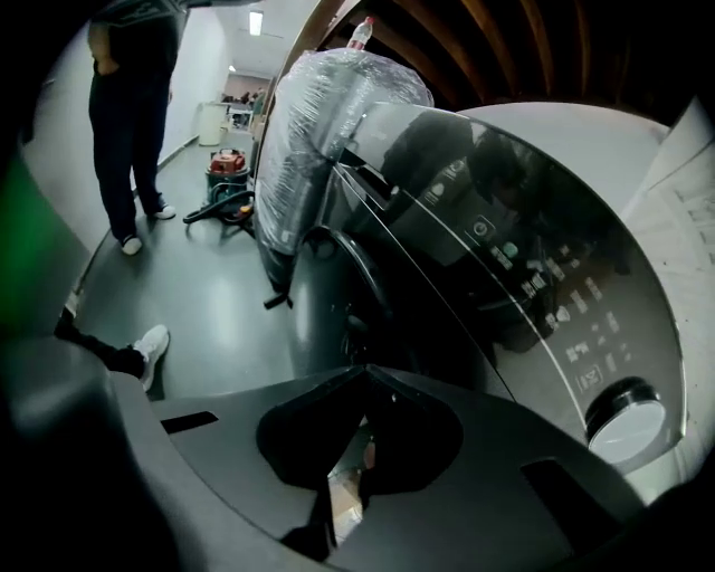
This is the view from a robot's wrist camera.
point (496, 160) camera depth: 0.083m
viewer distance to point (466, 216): 0.107m
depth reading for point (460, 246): 0.113m
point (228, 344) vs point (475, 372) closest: Point (475, 372)
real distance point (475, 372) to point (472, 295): 0.061m
